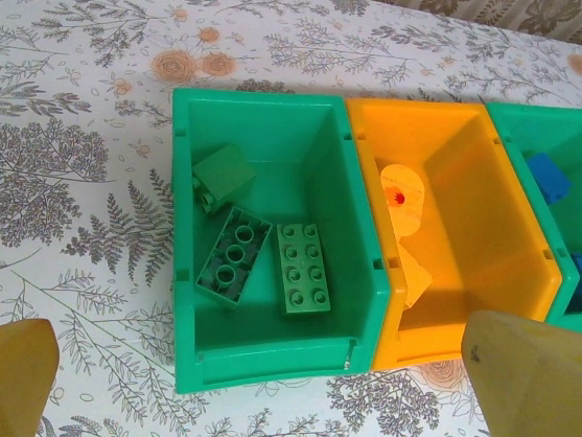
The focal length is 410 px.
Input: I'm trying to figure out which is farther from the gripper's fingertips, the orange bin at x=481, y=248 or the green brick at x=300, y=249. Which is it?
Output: The orange bin.
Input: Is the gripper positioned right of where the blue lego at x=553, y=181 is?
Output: No.
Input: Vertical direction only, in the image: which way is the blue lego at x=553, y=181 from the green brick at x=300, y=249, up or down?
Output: Up.
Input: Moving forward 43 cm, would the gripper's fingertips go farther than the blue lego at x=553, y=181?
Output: Yes.
